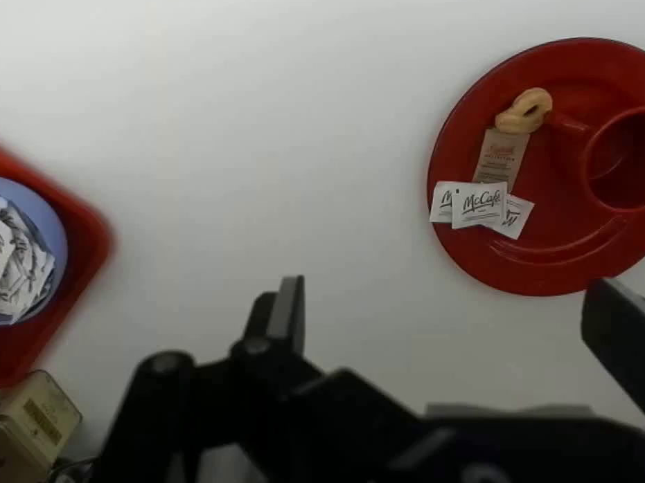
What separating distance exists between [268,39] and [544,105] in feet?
0.85

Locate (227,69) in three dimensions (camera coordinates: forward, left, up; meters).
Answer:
(0.475, 0.087, 0.159)

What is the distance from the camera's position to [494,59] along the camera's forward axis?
45.9 cm

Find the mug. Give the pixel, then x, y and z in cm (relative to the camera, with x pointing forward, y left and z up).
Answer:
(640, 157), at (47.2, -30.4, 8.1)

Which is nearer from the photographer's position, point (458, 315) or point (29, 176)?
point (29, 176)

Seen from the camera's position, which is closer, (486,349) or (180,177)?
(180,177)

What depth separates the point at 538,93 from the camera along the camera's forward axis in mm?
455

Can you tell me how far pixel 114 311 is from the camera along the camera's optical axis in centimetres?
58.2

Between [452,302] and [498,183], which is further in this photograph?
[452,302]

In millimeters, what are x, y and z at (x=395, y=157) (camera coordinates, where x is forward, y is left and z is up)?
(499, -73, 83)

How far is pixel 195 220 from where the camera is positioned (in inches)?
21.05

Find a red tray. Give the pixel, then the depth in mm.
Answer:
(88, 233), 537 mm

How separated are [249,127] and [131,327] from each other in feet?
0.89

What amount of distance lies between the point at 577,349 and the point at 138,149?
526mm

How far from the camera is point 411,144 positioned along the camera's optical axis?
0.49 meters

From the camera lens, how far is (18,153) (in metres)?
0.51

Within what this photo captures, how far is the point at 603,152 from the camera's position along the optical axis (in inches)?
19.28

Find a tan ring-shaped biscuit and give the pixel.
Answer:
[525,112]

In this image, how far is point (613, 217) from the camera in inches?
20.11

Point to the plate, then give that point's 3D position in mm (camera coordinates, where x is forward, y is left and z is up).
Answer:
(546, 278), at (531, -239, -40)

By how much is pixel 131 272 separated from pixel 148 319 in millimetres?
60
